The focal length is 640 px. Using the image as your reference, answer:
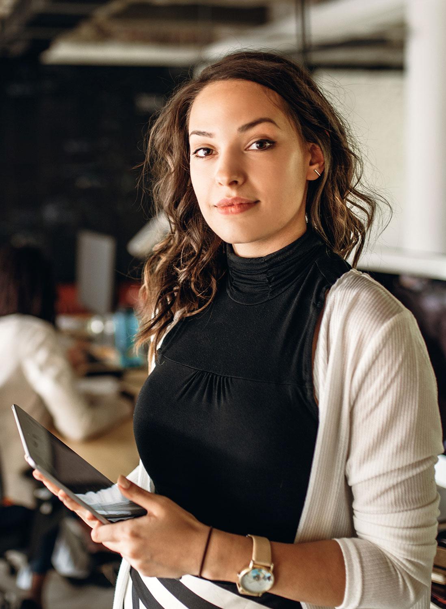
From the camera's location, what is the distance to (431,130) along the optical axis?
3398mm

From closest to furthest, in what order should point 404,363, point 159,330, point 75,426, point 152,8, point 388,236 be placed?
point 404,363, point 159,330, point 75,426, point 388,236, point 152,8

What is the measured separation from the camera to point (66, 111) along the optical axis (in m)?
5.46

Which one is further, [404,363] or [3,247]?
[3,247]

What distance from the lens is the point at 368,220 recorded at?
1.12m

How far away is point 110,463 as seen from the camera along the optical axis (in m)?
2.28

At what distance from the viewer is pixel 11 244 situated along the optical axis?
271 cm

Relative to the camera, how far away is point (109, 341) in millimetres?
3736

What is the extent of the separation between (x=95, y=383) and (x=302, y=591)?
2.13m

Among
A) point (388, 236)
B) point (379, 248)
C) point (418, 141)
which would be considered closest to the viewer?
point (379, 248)

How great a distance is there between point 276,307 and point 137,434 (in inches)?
12.6

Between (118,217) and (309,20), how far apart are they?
227cm

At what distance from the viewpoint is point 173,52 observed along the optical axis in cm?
569

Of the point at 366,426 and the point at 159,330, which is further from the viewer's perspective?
the point at 159,330

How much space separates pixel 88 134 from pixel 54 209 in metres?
0.72

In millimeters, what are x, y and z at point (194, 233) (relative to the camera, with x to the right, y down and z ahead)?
(-54, -133, 1202)

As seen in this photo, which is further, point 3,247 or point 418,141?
point 418,141

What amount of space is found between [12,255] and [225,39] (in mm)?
3778

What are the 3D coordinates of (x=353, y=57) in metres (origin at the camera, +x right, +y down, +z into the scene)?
(1.02, -1.93, 4.97)

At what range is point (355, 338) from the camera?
84cm

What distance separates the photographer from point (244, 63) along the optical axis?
97cm

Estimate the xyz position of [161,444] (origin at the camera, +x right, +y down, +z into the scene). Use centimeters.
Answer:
(-10, 22, 102)

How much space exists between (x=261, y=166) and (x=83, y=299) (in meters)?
3.24
